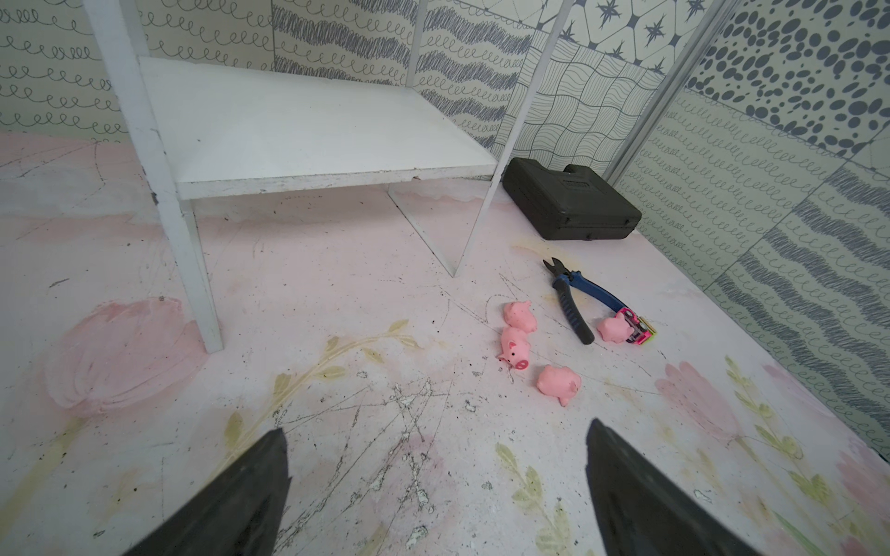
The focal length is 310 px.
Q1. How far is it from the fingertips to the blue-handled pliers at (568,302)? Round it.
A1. About 40 centimeters

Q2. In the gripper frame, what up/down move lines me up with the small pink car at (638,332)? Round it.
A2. Down 18 centimeters

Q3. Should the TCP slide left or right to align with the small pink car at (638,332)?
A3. Right

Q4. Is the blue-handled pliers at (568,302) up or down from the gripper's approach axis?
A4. Down

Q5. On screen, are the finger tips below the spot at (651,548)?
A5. No

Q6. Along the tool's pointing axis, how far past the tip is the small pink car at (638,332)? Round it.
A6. About 29 centimeters

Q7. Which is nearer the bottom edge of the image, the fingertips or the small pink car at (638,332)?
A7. The fingertips

